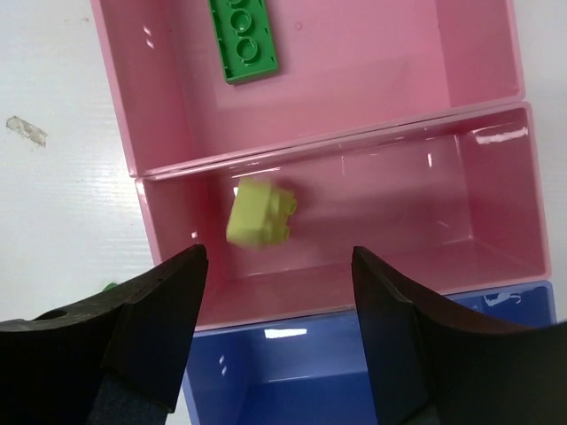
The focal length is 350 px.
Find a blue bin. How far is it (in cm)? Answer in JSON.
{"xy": [291, 381], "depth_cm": 23.0}
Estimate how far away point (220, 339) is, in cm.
19.4
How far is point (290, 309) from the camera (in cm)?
15.9
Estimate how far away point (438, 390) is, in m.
0.063
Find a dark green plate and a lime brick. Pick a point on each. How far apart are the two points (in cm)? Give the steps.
Dark green plate: at (243, 40), depth ≈ 19.8 cm
Lime brick: at (258, 213), depth ≈ 18.0 cm
Difference across the image ≈ 10.0 cm
Depth difference = 19.8 - 18.0 = 1.8 cm
Total distance = sqrt(difference across the image^2 + depth difference^2) = sqrt(10.0^2 + 1.8^2) = 10.2 cm
